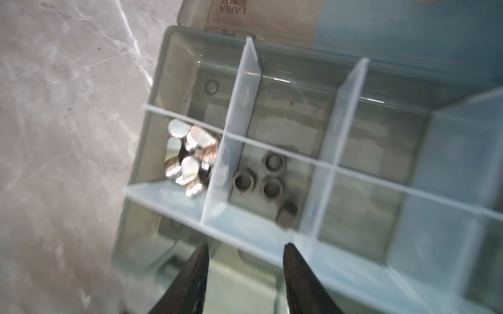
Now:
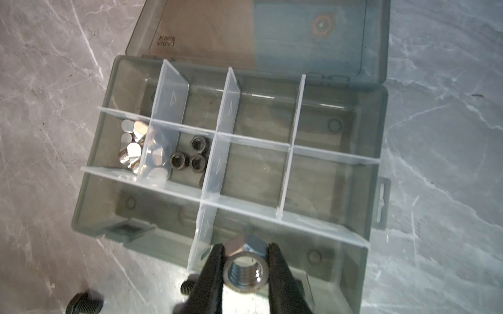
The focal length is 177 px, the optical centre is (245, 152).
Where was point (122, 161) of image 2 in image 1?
[168, 173]
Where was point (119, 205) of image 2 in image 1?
[162, 222]
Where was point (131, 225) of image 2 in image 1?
[181, 257]
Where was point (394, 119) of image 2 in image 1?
out of view
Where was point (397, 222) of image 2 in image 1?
out of view
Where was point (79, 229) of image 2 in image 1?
[121, 263]
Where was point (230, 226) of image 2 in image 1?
hidden
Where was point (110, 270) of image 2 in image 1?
[152, 296]
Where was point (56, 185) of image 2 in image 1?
[87, 186]
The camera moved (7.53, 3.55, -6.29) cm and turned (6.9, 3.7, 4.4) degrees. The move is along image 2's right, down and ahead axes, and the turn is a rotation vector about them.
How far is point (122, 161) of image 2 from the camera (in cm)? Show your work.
Match in image 1: (168, 173)
Lens distortion: small
Without the rotation = (168, 173) rotated by (-6.9, -3.7, -4.4) degrees = (155, 203)
Shift in y = 203 - 161 = 42 px
Pixels from centre = 203 - 152 = 51 px
Depth = (focal length * move down - pixels from centre * move ahead) / shift = (177 * 3.55 - 51 * (-6.29)) / 42 = (628.35 - (-320.79)) / 42 = 949.14 / 42 = 22.6 cm
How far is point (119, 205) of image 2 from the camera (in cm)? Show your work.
Match in image 1: (162, 222)
Lens distortion: small
Without the rotation = (162, 222) rotated by (-6.9, -3.7, -4.4) degrees = (149, 258)
Shift in y = 258 - 205 = 53 px
Pixels from centre = 258 - 152 = 106 px
Depth = (focal length * move down - pixels from centre * move ahead) / shift = (177 * 3.55 - 106 * (-6.29)) / 53 = (628.35 - (-666.74)) / 53 = 1295.09 / 53 = 24.4 cm
